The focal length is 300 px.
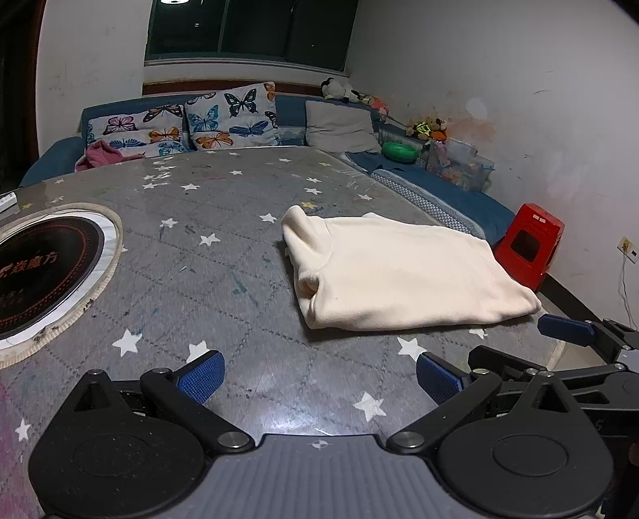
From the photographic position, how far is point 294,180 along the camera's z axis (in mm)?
499

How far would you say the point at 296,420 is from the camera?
16.4 cm

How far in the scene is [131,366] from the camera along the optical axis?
16.8 centimetres

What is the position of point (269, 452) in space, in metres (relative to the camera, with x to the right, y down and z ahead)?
(-0.010, 0.039, 0.051)

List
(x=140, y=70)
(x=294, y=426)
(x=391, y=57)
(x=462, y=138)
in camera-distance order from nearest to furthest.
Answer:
(x=294, y=426) < (x=140, y=70) < (x=462, y=138) < (x=391, y=57)

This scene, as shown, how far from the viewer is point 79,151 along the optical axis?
3.715 ft

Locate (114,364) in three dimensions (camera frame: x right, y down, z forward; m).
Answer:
(-0.145, 0.071, 0.165)

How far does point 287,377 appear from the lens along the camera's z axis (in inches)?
7.48

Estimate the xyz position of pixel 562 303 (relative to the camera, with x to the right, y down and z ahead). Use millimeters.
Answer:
(1622, 260, 1500)

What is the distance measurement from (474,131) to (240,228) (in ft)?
6.979

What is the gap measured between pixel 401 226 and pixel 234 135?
5.455 ft

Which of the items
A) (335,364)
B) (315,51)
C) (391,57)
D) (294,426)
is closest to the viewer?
(294,426)

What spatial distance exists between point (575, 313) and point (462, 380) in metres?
2.123

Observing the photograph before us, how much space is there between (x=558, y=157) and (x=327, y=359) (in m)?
2.016

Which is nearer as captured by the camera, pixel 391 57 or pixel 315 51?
pixel 391 57

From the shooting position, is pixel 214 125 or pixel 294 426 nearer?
pixel 294 426

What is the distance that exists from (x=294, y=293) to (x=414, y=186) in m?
1.521

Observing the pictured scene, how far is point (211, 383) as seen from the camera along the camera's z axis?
0.117 meters

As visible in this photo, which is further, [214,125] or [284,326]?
[214,125]

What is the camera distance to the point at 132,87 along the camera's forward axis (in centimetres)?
140.5

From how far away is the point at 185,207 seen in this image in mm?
367

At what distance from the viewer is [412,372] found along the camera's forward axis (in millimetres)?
209

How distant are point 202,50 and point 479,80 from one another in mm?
2246
